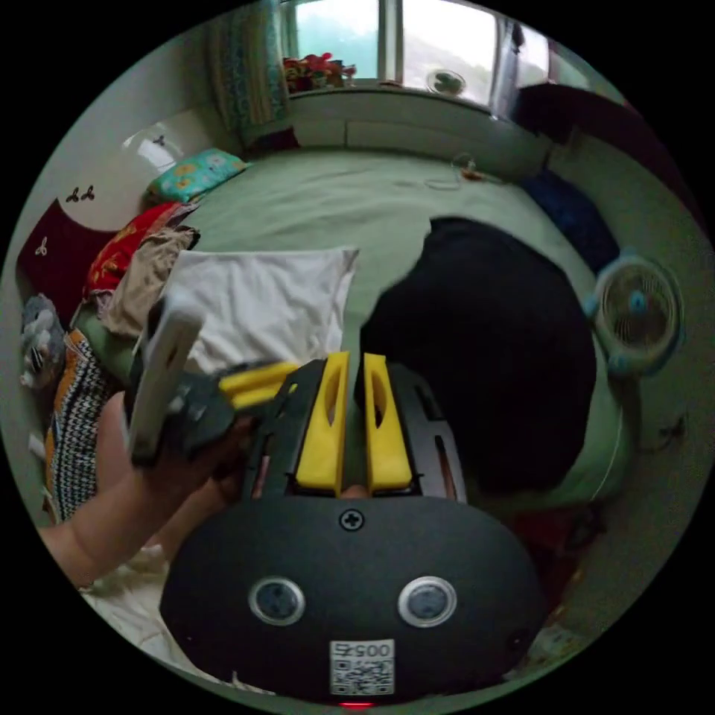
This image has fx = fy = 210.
Camera distance of pixel <271, 512>? Reply in plain English. It's roughly 45 millimeters from the lens.
depth from camera for pixel <198, 291>
Reply in plain English. Roughly 397 millimeters.
What depth does the camera see pixel <389, 273> at? Reply in plain English. Its depth is about 389 millimeters.
